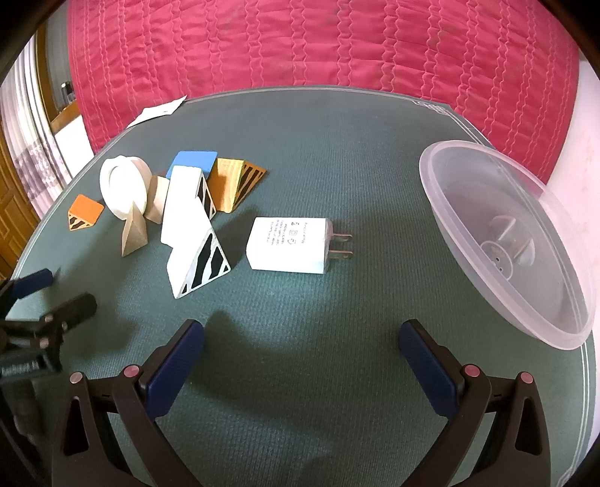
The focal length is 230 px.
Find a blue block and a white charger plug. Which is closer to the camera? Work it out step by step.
Blue block: pixel (203, 159), depth ≈ 16.0 cm
White charger plug: pixel (280, 244), depth ≈ 12.2 cm
Comparison: 12.2 < 16.0
Answer: white charger plug
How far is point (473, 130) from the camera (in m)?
0.299
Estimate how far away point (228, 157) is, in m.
0.223
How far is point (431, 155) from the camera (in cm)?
15.6
